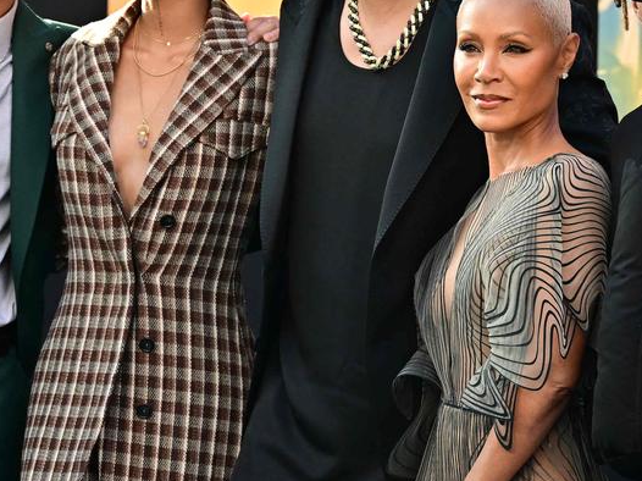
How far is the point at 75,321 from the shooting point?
11.9 feet

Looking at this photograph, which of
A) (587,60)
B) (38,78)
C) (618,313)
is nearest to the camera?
(618,313)

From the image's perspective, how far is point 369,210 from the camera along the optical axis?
3.29m

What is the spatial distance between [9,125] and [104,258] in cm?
46

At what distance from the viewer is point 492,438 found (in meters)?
2.80

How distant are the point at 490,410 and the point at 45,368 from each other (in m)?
1.31

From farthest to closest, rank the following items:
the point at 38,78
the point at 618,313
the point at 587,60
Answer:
1. the point at 38,78
2. the point at 587,60
3. the point at 618,313

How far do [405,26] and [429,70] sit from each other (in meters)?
0.17

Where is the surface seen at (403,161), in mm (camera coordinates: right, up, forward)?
(172, 164, 3189)

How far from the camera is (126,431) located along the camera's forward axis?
11.9ft

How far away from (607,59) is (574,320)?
2022mm

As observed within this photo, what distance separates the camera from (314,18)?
3484mm

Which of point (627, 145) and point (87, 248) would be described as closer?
point (627, 145)

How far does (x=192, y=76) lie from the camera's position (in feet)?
12.0

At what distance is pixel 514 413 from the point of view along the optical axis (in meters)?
2.78

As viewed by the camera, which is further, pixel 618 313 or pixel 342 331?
pixel 342 331

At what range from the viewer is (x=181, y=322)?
3.61 metres

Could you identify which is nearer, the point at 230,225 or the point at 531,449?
the point at 531,449

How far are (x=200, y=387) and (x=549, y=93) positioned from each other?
1.17 metres

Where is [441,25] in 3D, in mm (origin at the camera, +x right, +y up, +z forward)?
(259, 465, 3299)

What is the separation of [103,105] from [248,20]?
1.43 feet

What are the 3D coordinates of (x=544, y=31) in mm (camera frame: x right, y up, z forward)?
(428, 400, 2913)

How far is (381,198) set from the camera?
328cm
